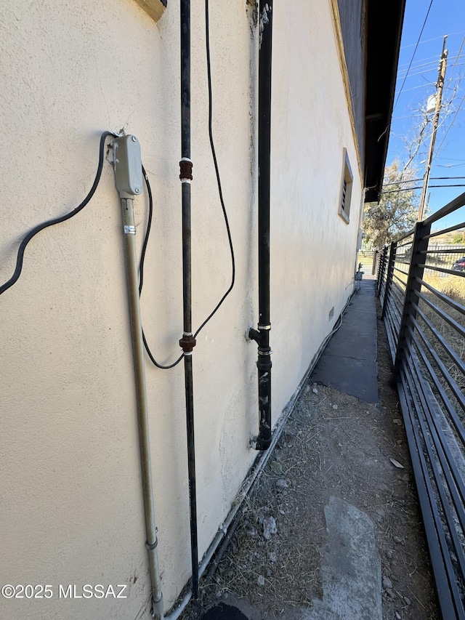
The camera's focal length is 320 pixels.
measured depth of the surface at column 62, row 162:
89.5 cm.
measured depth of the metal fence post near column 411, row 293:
270.3 cm.
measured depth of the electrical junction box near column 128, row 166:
97.6 cm.
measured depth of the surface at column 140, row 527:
115.6 cm.
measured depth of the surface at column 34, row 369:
88.0 cm.
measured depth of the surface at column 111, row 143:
98.0 cm.
